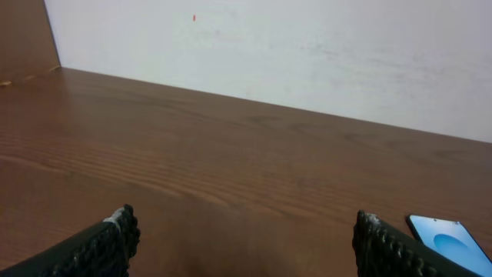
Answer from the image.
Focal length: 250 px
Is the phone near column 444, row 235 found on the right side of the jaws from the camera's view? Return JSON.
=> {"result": true}
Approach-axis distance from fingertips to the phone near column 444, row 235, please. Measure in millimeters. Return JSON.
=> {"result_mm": 158}
